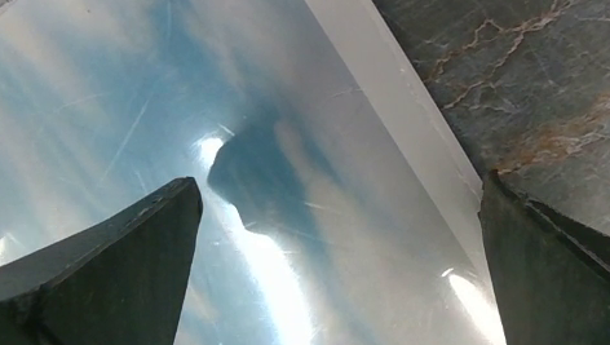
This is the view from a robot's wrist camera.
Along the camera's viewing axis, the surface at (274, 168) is 6.4 in out.
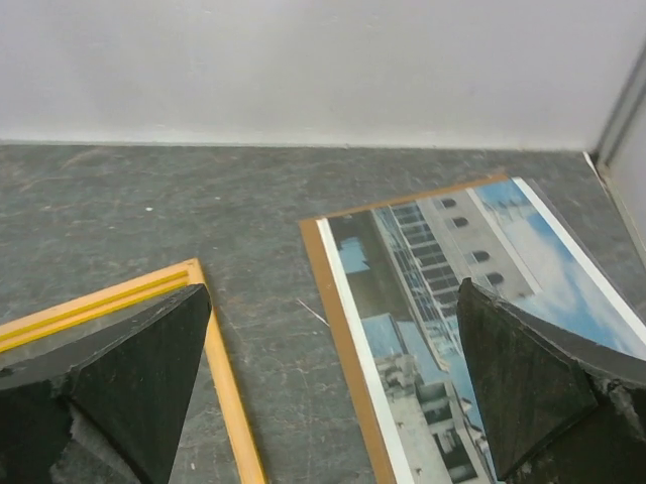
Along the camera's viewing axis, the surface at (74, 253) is 22.9 in out.
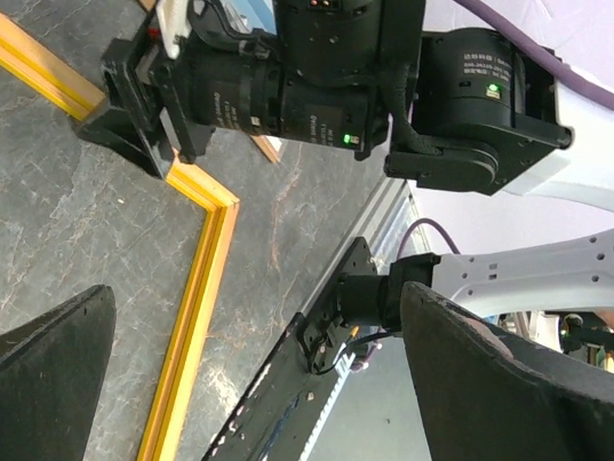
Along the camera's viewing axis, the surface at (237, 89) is 10.8 in out.
